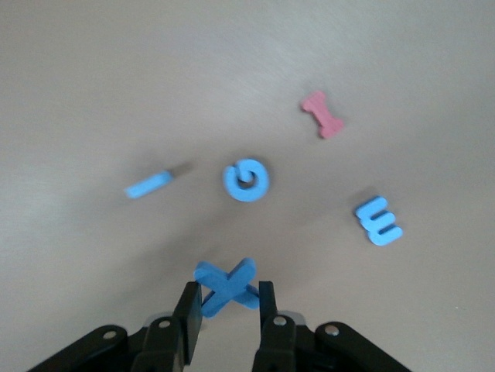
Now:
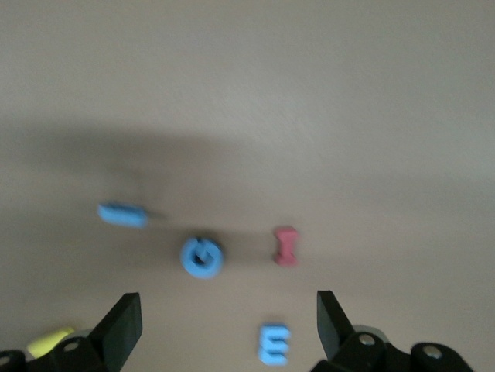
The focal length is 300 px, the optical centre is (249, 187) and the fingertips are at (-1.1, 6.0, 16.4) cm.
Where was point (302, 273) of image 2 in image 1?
[356, 131]
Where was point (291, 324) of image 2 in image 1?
[383, 190]
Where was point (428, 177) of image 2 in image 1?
out of view
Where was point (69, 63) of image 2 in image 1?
out of view
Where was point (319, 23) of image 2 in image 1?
out of view
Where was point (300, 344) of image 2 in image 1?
[402, 205]
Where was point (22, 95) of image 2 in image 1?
out of view
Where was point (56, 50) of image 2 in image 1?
out of view
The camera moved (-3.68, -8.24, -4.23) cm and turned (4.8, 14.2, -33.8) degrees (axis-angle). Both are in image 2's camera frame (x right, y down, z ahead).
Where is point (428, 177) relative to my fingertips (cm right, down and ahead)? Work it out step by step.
In image 1: out of view, so can't triangulate
Estimated depth ≈ 26.4 cm
Right of the camera ≈ 16.0 cm
Down from the camera ≈ -0.8 cm
From the fingertips = (right, down, depth) − fingertips = (16.0, -0.8, 26.4) − (-1.1, 6.0, 16.4) = (17.1, -6.8, 10.0) cm
Is that point where the fingertips would close? no
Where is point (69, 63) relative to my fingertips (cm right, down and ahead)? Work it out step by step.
In image 1: out of view, so can't triangulate
Estimated depth ≈ 21.0 cm
Right of the camera ≈ -12.7 cm
Down from the camera ≈ -8.8 cm
From the fingertips = (right, down, depth) − fingertips = (-12.7, -8.8, 21.0) − (-1.1, 6.0, 16.4) = (-11.6, -14.8, 4.6) cm
Is that point where the fingertips would close? no
